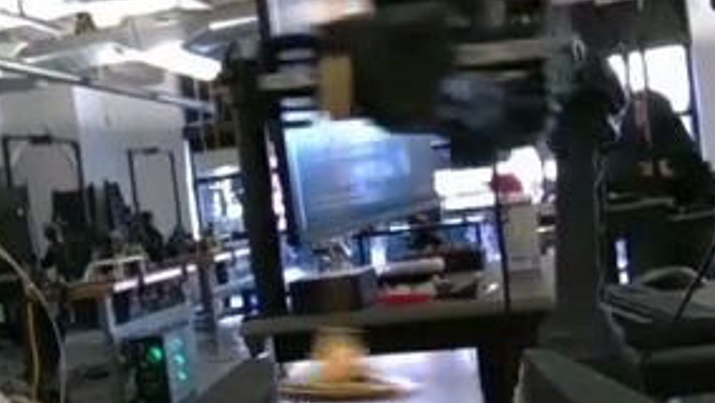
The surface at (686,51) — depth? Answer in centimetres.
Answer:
About 523.4 centimetres.
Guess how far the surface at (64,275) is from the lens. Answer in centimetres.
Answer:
The depth is 485.8 centimetres.
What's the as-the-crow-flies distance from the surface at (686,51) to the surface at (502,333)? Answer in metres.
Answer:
Somewhere around 4.669 metres.
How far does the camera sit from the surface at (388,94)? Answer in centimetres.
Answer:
Approximately 42.4 centimetres.
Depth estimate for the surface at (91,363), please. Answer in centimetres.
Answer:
Estimated at 472.8 centimetres.
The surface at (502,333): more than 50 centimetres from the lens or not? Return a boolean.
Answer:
True
